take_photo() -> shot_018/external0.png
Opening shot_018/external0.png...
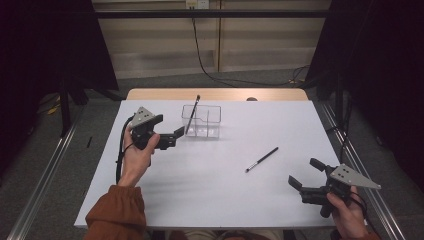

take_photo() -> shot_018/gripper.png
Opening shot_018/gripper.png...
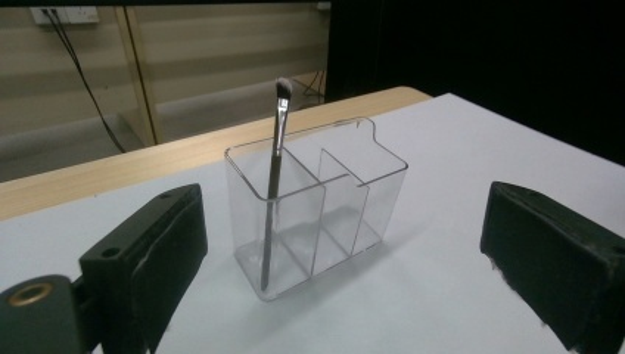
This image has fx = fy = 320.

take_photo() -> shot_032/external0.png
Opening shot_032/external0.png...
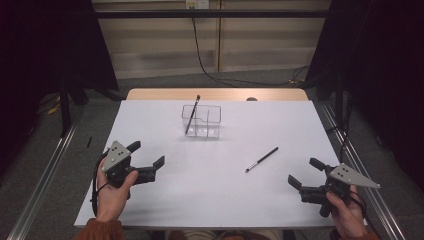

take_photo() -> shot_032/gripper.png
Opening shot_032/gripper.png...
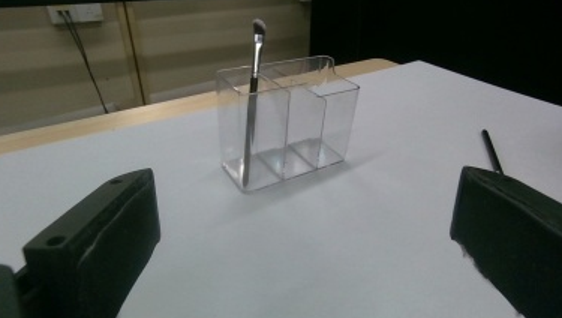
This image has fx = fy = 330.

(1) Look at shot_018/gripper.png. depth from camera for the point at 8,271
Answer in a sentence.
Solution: I'd say 23.7 centimeters.
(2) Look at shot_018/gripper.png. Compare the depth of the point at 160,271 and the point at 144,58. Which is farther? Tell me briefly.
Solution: the point at 144,58
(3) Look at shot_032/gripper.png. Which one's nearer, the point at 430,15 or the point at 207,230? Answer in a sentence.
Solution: The point at 207,230 is in front.
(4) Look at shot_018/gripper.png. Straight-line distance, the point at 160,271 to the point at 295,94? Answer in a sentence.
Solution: I'd say 206.6 centimeters.
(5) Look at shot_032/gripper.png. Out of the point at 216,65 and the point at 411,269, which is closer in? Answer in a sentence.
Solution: That would be the point at 411,269.
